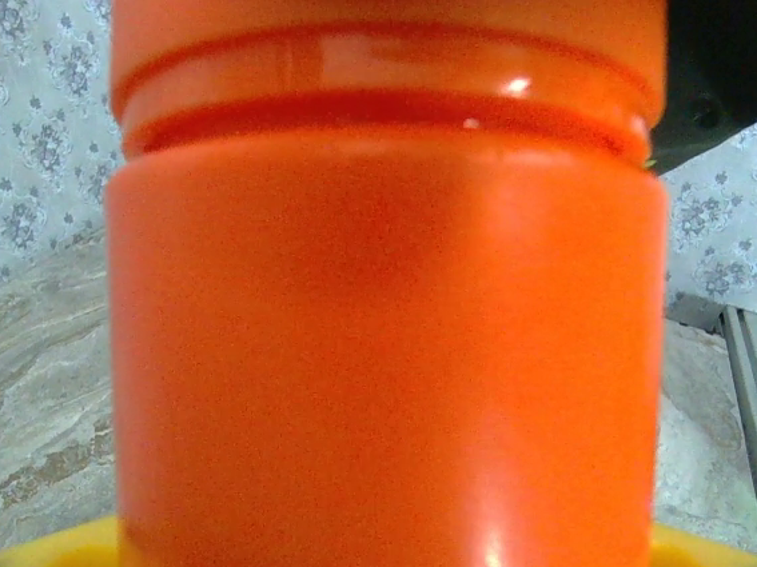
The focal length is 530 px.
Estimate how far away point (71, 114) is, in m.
0.560
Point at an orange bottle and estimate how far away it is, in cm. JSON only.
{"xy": [387, 210], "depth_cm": 4.3}
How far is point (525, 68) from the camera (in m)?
0.045
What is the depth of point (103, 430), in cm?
40.3
